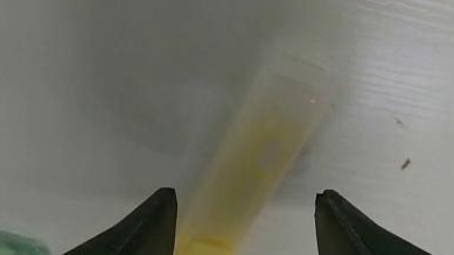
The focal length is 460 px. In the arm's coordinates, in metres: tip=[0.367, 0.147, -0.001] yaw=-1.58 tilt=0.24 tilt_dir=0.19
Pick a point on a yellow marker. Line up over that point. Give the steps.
Yellow marker: pixel (283, 110)
Where the gripper would land: (246, 173)
Offset right in the picture ≈ 0.011 m
Offset up in the picture ≈ 0.023 m
Picture right, in the arm's axes = (cos(yaw), sin(yaw)) = (cos(-1.58), sin(-1.58)) = (-0.009, -1.000)
Picture up, in the arm's axes = (-sin(yaw), cos(yaw)) = (1.000, -0.009)
Move = offset right × picture right + offset up × picture up = 0.011 × (-0.009, -1.000) + 0.023 × (1.000, -0.009) = (0.023, -0.011) m
New position = tip + move = (0.367, 0.147) + (0.023, -0.011) = (0.390, 0.136) m
Distance to move = √(0.023² + (-0.011)²) = 0.025 m
Lined up already (within 0.02 m)? 0.025 ≥ 0.02, so no
